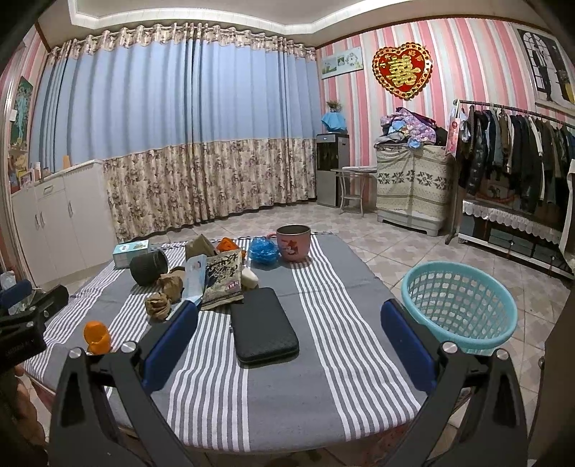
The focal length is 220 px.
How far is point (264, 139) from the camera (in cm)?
267.1
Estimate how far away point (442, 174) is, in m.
1.614
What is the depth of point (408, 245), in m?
1.699
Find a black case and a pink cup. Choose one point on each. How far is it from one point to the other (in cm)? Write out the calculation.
Black case: at (264, 326), depth ~ 28.6 cm
Pink cup: at (293, 242), depth ~ 47.6 cm
Gap across the image ~ 11.9 cm
Depth gap = 47.6 - 28.6 = 19.0 cm
Total distance = sqrt(gap across the image**2 + depth gap**2) = sqrt(11.9**2 + 19.0**2) = 22.4 cm
